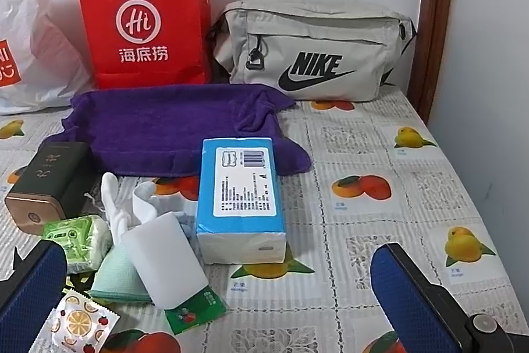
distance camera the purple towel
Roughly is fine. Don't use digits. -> fifty-nine centimetres
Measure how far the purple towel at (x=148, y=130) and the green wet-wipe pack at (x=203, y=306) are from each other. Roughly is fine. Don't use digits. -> thirty-four centimetres
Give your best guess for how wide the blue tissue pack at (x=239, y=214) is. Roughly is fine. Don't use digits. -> nine centimetres
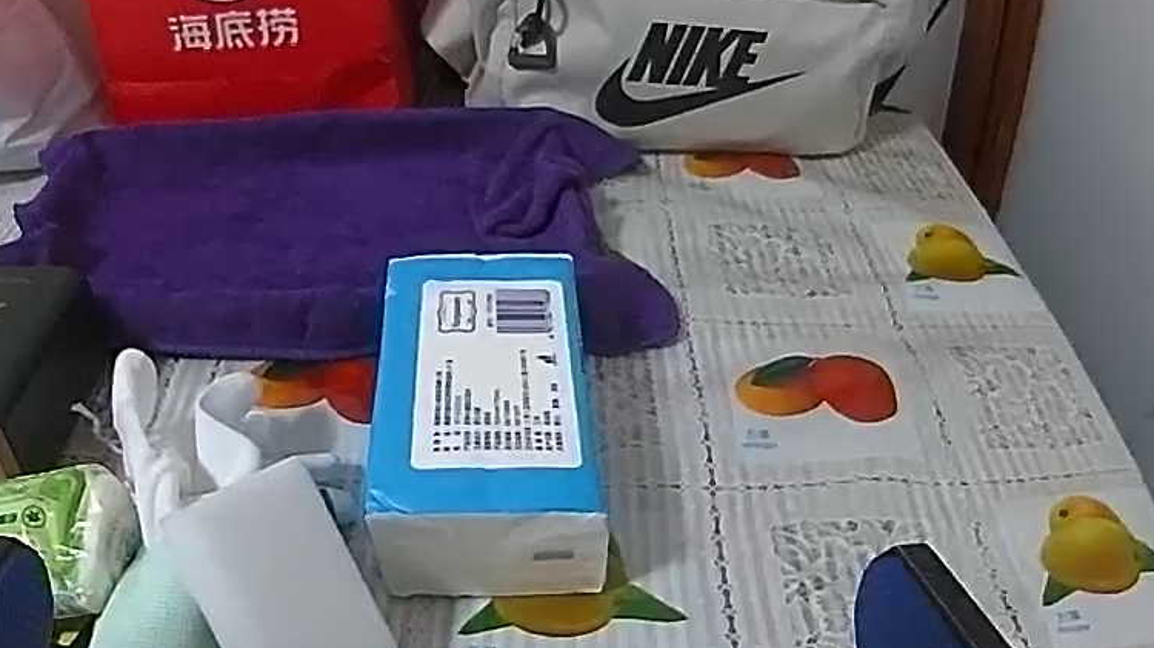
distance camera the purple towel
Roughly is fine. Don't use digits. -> fifty-eight centimetres
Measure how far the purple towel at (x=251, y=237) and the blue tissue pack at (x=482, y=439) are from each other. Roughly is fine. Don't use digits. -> twenty-seven centimetres
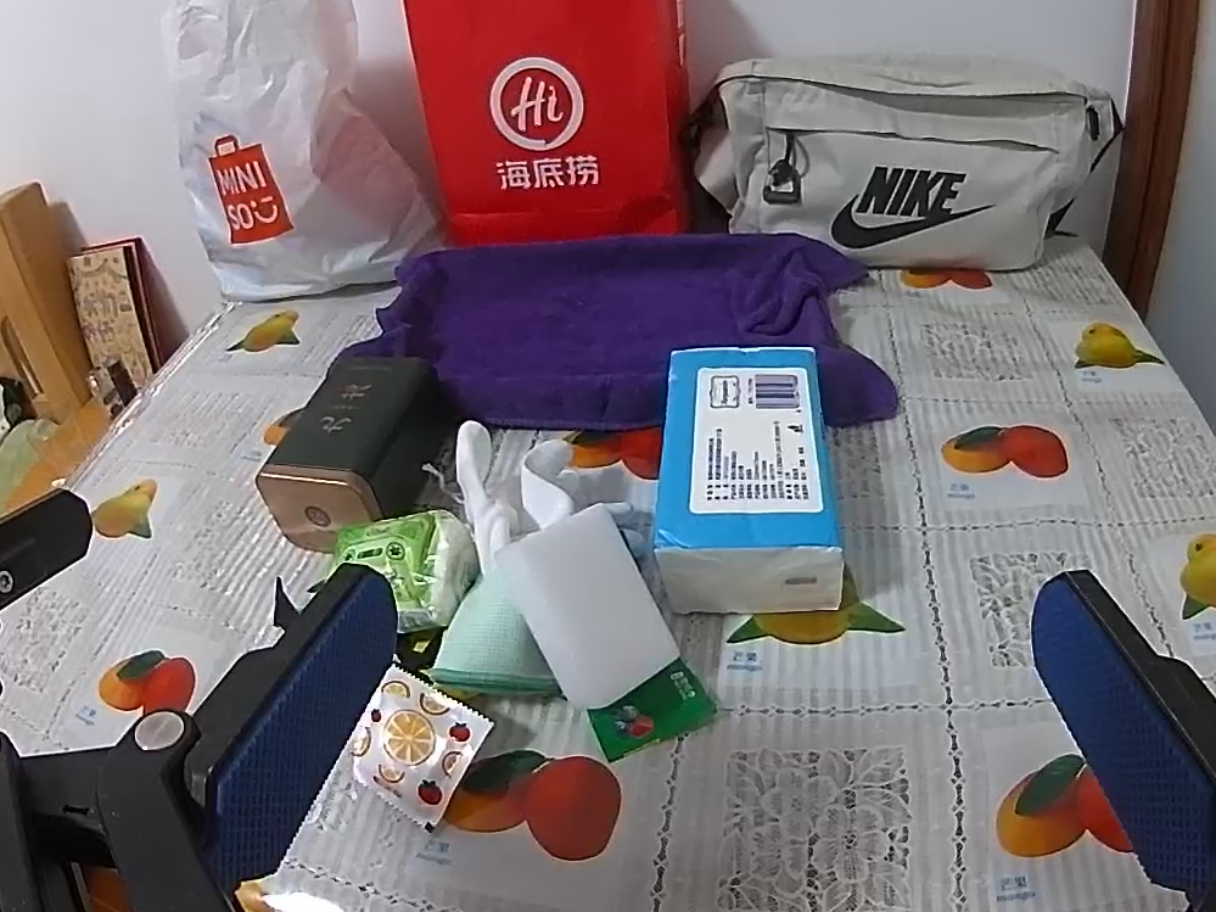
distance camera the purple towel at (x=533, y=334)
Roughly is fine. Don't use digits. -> fifty-nine centimetres
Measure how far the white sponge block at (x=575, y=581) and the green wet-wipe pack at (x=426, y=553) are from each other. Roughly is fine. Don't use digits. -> eight centimetres
